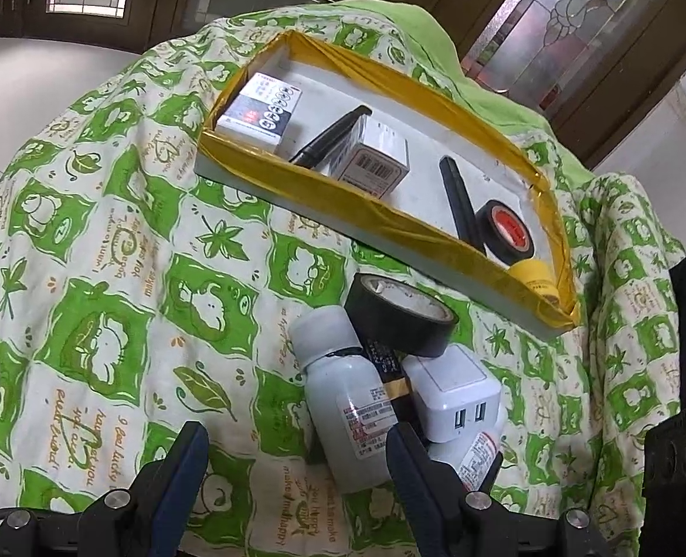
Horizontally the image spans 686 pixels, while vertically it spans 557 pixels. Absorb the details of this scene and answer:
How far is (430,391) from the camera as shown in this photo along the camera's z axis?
0.155m

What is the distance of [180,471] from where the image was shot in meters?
0.076

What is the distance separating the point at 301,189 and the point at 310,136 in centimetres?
8.8

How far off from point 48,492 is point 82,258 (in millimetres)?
94

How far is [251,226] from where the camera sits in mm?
183

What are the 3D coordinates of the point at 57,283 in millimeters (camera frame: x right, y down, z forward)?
(-112, -3, 110)

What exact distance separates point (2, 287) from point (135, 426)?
0.082m

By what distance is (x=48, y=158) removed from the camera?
142 mm

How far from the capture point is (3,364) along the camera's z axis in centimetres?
8.4

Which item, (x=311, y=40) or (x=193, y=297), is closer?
(x=193, y=297)

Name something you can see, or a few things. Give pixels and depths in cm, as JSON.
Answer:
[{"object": "cloth-covered table", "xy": [68, 310], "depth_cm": 10.9}, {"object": "yellow-rimmed tray", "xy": [361, 211], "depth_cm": 19.4}]

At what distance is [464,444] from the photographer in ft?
0.497

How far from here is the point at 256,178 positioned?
18.6 cm

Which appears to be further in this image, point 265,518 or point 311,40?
point 311,40

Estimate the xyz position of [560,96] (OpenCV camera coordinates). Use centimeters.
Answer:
(73.6, -63.1, 92.9)

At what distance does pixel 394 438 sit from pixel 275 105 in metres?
0.188

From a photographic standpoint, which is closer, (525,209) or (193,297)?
(193,297)

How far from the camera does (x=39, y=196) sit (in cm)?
12.2
